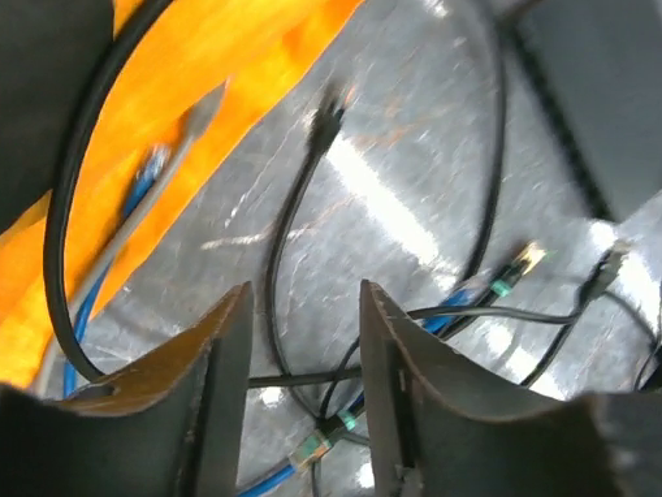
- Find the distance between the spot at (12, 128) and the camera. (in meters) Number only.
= 0.159
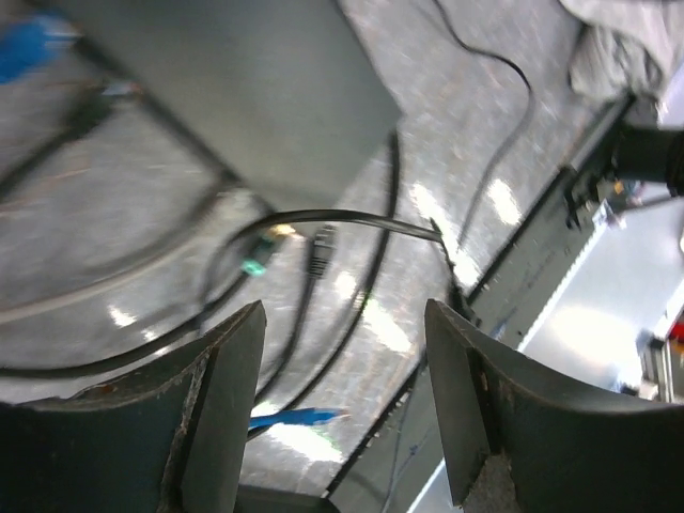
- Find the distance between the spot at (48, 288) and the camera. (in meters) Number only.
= 0.192
